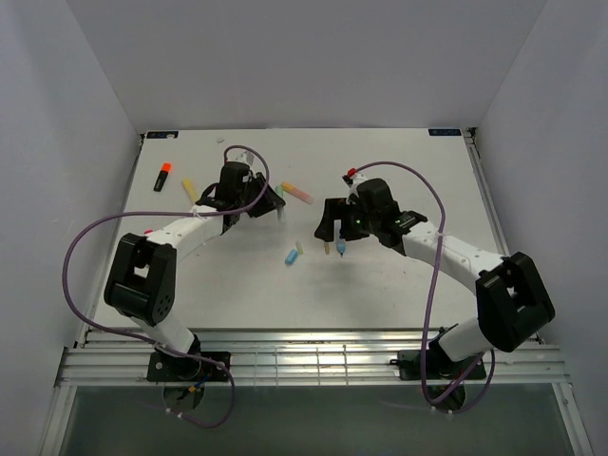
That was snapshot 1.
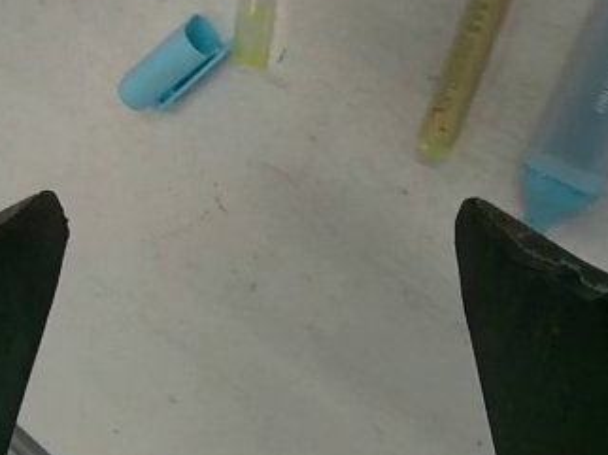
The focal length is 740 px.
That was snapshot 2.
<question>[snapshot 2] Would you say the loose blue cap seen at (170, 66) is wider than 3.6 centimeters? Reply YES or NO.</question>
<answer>NO</answer>
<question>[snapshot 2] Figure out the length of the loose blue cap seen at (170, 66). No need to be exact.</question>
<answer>around 4 centimeters</answer>
